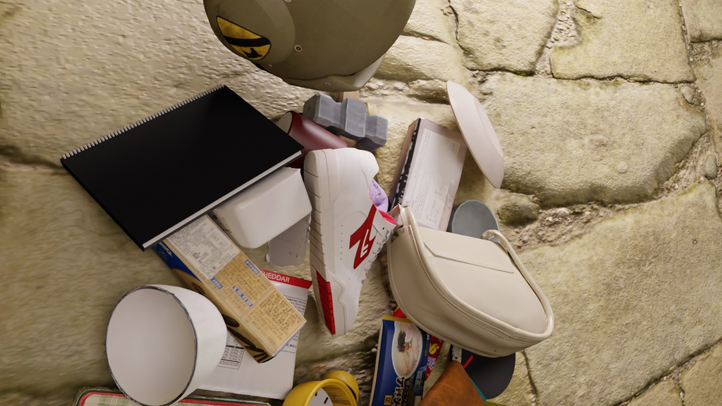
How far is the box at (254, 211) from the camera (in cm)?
60.6
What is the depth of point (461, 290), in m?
0.635
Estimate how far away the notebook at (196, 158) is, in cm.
56.3
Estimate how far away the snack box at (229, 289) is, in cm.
56.0
